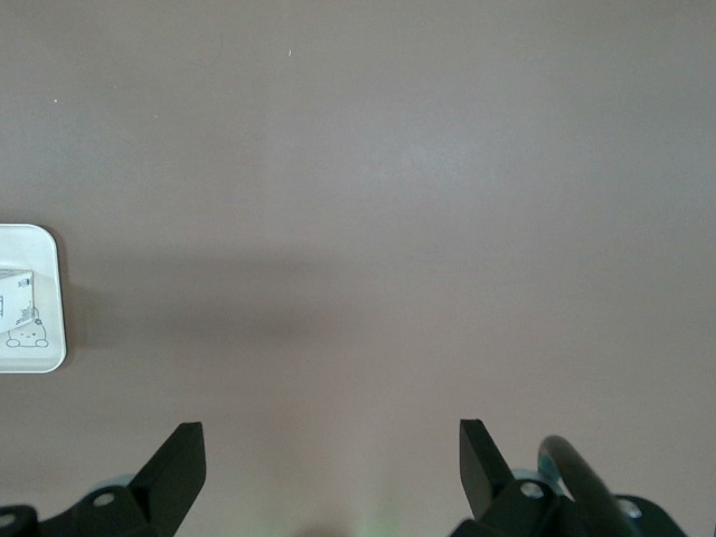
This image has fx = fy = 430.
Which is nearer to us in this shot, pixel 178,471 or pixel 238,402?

pixel 178,471

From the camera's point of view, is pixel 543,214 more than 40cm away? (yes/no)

yes

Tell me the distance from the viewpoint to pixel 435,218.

62.7cm

